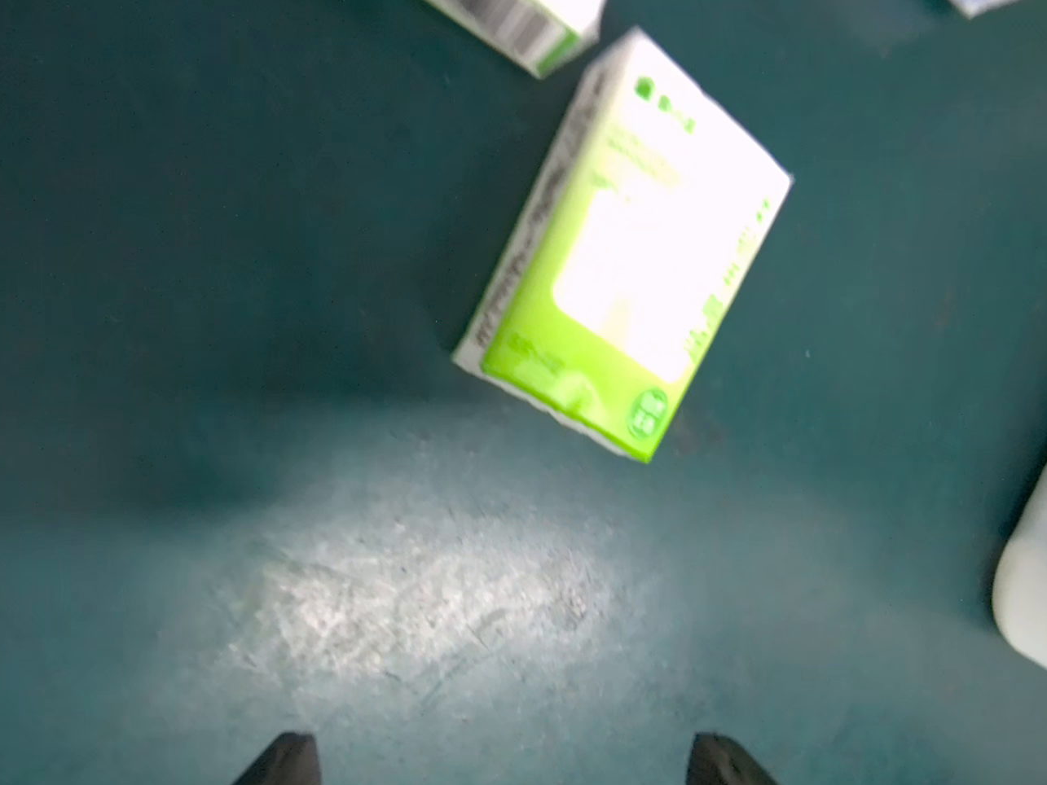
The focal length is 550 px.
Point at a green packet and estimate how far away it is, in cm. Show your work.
Location: (629, 249)
Opposite edges: (530, 191), (735, 296)
Span in pixels = √((735 - 530)² + (296 - 191)²) = 230 px
Physical span ≈ 5.3 cm
Distance = focal length × physical span / span in pixels = 550 × 5.3 / 230 = 12.7 cm
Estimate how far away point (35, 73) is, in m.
0.100
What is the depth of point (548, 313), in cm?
11.7
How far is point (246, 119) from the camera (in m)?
0.112
